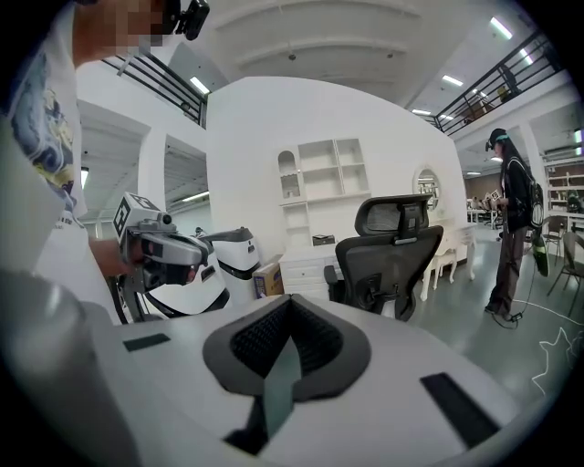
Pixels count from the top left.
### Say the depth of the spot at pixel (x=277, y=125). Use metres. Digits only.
1.6

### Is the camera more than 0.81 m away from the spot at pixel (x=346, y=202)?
Yes.

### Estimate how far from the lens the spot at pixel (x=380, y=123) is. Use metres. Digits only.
1.4

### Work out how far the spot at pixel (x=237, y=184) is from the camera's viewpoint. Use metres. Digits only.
1.7

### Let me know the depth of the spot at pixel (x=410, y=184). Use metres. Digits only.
1.4

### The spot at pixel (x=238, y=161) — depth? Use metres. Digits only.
1.7

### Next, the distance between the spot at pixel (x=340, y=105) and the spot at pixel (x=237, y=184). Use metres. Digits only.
1.8

